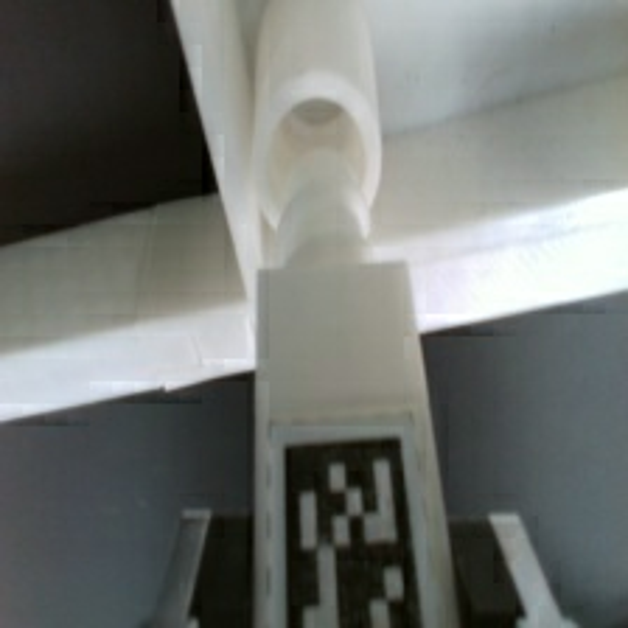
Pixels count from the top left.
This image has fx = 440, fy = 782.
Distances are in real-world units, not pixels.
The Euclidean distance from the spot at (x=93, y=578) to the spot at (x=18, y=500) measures 72 millimetres.
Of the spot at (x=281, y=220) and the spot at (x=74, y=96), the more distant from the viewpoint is the spot at (x=74, y=96).
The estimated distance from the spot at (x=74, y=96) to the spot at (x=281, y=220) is 79 millimetres.
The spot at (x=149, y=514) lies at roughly 267 millimetres from the camera.
